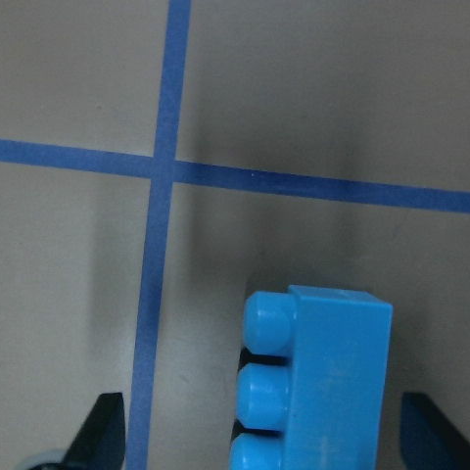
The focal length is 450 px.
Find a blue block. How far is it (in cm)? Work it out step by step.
Position in the image: (320, 400)
Endpoints: (239, 375), (382, 389)
Size in pixels = √((382 − 239)² + (389 − 375)²) = 144 px
Physical size ≈ 5.8 cm
Depth = focal length × physical size / size in pixels = 450 × 5.8 / 144 = 18.1 cm
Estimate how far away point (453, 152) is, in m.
0.210
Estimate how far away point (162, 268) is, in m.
0.209
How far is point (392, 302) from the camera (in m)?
0.213
